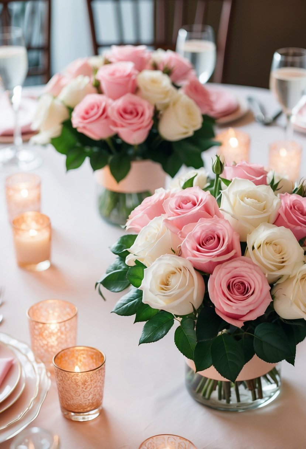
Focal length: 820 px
Q1. Could you tell me whether the wine glass near column 198, row 49 would fit into a gap 0.03 metres wide? Format: JSON
A1. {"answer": false}

Q2. The tealight candle near column 79, row 382 — real length (meters)? Format: JSON
A2. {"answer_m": 0.09}

Q3. Please work out how wide the tealight candle near column 79, row 382 is. (Unit: meters) Format: JSON
A3. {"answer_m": 0.06}

Q4. Width across the pink rose near column 239, row 291, please. (Unit: meters) Format: JSON
A4. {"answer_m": 0.07}

